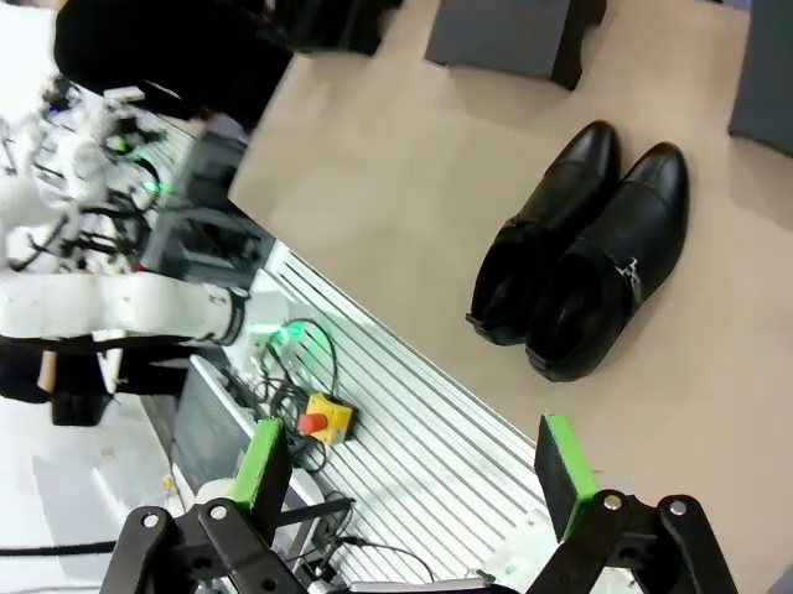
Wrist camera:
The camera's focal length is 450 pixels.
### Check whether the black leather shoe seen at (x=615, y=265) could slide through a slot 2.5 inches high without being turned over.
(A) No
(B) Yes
(A)

